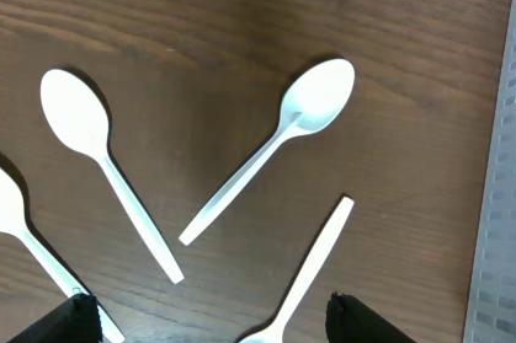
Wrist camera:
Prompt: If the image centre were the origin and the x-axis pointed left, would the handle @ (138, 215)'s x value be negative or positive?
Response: positive

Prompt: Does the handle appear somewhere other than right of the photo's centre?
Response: yes

